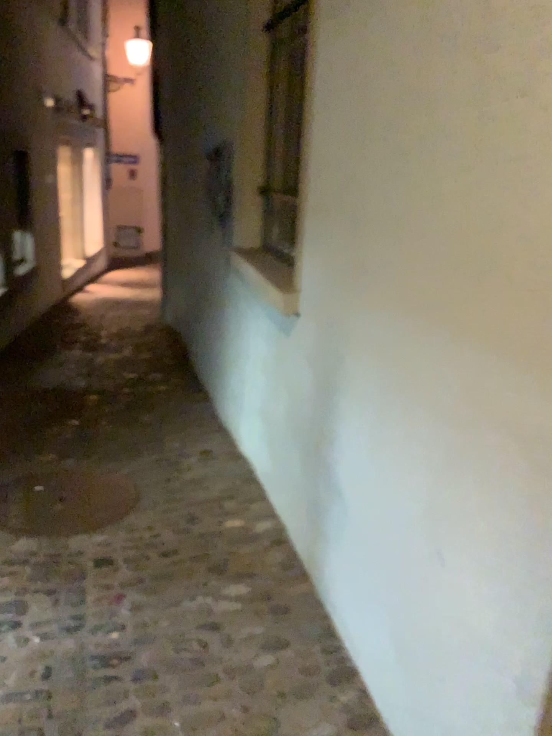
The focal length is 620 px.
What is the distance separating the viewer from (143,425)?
3.85m

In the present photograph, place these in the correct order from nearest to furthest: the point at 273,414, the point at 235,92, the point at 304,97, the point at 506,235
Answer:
the point at 506,235, the point at 304,97, the point at 273,414, the point at 235,92

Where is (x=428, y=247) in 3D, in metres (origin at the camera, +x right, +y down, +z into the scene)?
(0.36, -0.26, 1.44)

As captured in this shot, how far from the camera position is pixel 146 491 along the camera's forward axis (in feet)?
9.80

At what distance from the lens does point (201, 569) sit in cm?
235

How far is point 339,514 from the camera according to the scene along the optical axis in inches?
81.7

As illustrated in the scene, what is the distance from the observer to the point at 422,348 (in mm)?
1481

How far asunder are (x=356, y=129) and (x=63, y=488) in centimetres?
213

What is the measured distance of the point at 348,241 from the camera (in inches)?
78.9

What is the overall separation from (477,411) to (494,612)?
38 cm

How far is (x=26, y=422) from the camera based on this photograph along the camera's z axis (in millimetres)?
3746

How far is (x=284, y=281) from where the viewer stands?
2.91 m

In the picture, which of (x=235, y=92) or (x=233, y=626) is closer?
(x=233, y=626)

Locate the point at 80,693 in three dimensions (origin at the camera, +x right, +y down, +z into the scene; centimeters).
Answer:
(-56, 95, 176)

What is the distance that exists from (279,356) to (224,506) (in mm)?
751

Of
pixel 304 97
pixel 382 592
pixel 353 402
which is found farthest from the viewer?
pixel 304 97

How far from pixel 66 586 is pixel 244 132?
8.24ft

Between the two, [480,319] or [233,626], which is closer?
[480,319]

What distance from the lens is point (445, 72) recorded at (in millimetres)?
1358

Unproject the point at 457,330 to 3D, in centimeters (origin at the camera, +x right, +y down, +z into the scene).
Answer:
(39, -6, 130)

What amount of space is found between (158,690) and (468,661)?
96cm

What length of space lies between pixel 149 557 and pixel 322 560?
27.0 inches

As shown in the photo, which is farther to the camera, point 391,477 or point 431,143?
point 391,477
